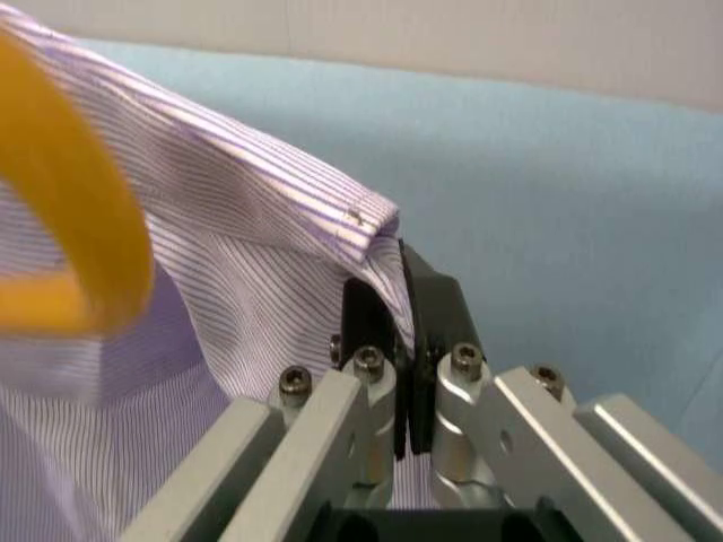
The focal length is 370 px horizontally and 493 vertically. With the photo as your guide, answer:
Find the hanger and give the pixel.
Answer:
(67,238)

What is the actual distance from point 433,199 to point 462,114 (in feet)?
0.268

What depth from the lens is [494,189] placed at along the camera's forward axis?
42.1cm

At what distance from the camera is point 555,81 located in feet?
1.393

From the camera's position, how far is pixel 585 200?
384mm

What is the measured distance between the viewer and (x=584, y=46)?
397mm

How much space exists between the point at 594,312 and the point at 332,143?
35.3cm

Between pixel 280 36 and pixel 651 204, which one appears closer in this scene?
pixel 651 204

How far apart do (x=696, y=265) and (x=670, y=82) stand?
147 mm

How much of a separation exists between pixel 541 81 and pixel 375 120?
200 mm

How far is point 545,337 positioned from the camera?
457mm

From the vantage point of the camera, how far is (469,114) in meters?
0.433

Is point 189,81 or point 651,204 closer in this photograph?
point 651,204

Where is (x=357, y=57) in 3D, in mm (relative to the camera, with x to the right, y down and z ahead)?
(-1, -224, 502)

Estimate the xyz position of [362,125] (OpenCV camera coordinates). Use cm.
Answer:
(0.5, -14.3, 47.4)

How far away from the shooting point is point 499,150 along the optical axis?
41.5cm

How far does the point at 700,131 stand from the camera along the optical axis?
0.367 meters
